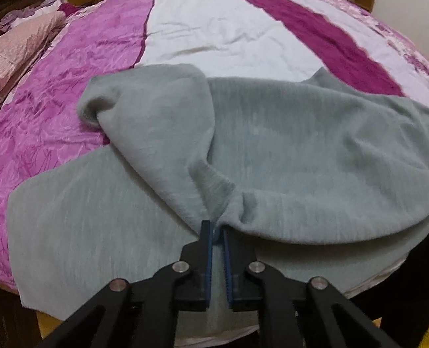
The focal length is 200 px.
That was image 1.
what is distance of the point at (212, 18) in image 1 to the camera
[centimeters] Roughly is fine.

About 34 cm

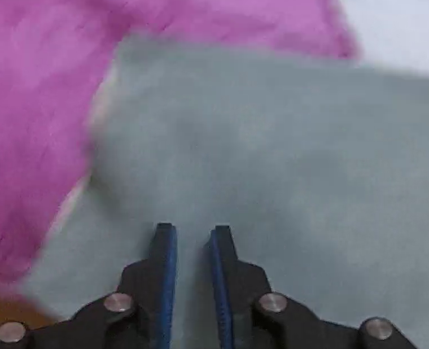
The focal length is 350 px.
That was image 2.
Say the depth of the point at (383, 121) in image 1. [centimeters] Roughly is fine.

About 15 cm

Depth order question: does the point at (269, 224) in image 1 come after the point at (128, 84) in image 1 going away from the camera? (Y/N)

N

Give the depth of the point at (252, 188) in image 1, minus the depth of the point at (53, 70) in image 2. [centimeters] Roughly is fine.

-2 cm

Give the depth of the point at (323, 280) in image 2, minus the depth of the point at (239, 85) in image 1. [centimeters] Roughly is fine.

-5 cm

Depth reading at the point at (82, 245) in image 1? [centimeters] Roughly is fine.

About 12 cm

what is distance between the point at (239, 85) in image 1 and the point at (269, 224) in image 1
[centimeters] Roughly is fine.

About 12 cm

